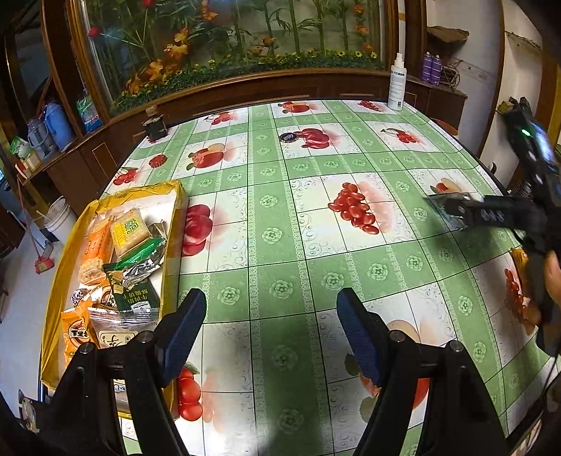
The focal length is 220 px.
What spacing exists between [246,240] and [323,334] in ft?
0.44

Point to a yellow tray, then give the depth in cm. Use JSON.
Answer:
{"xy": [173, 226], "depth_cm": 22.9}

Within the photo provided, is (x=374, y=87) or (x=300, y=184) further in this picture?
(x=374, y=87)

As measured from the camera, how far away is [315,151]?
369mm

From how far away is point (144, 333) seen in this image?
0.07m

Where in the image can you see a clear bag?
(117, 329)

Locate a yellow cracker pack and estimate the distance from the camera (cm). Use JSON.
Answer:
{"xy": [131, 229], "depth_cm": 21.7}

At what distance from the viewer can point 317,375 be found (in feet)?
0.51

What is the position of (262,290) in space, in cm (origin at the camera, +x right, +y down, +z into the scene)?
(-1.7, 6.0, 21.2)

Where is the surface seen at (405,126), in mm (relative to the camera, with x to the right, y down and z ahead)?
(302, -243, 438)

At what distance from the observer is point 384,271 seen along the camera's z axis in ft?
0.70

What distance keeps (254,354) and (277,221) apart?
0.15 m

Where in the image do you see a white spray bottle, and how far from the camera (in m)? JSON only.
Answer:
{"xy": [396, 82], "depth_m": 0.449}

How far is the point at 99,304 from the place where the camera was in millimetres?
175

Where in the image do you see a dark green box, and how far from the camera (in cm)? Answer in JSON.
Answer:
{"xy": [135, 296], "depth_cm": 18.9}

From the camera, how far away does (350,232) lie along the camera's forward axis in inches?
9.78

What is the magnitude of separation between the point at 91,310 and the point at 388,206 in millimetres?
358

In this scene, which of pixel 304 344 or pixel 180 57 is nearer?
pixel 304 344

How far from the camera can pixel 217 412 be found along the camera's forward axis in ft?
0.44

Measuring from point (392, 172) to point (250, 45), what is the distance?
44.62 inches

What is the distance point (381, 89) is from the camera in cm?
110.0

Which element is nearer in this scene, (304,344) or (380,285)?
(304,344)
